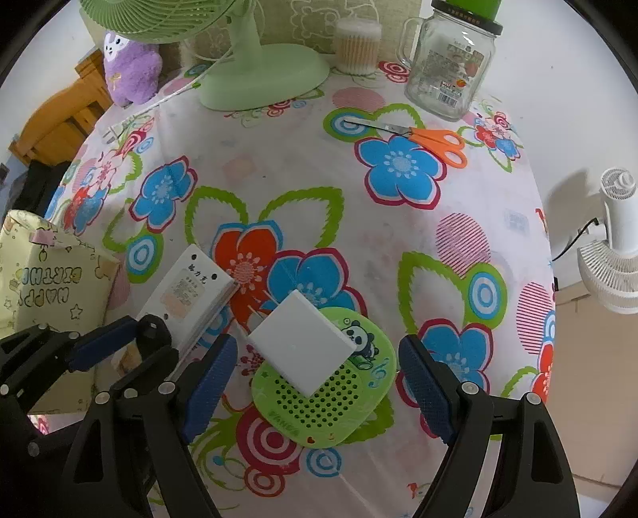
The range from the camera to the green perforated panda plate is 13.3 cm.
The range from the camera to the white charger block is 12.3 cm.
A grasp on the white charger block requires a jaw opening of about 4.4 cm.
